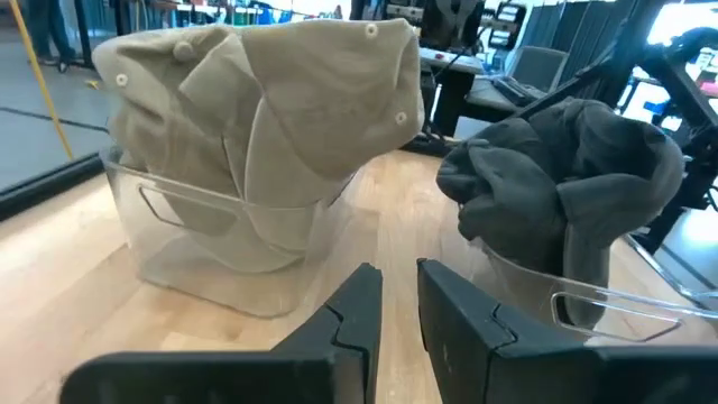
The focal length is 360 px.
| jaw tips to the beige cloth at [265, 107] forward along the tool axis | 0.163 meters |
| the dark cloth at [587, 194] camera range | 0.223 meters |
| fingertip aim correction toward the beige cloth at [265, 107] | 0.078 meters left and 0.034 meters up |
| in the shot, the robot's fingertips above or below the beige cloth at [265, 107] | Below |
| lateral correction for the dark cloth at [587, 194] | Right |
